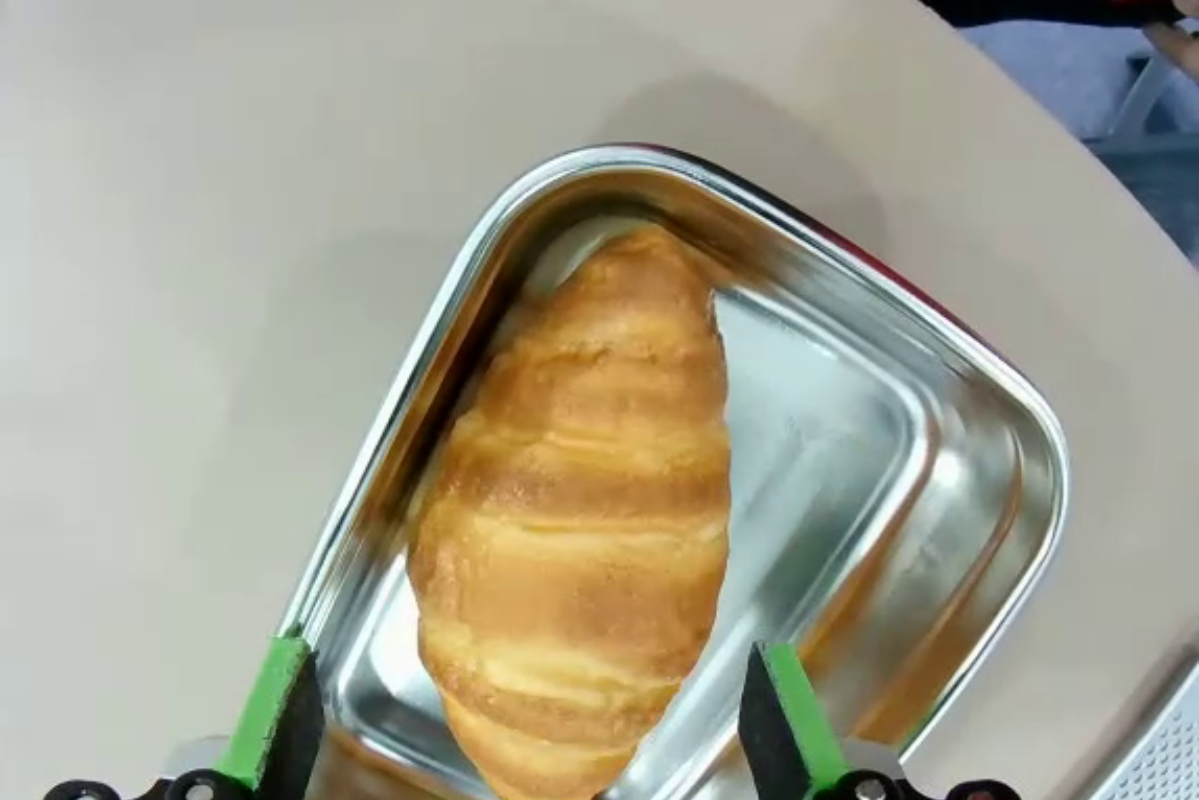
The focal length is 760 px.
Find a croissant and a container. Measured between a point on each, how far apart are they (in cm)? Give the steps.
Croissant: at (579, 510), depth: about 14.0 cm
Container: at (947, 489), depth: about 16.0 cm
Difference in the image plane: about 8.9 cm
Depth difference = 16.0 - 14.0 = 2.0 cm
Total distance = sqrt(difference in the image plane^2 + depth difference^2) = sqrt(8.9^2 + 2.0^2) = 9.1 cm
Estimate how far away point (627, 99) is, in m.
0.160
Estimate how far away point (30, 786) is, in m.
0.239
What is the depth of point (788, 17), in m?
0.150
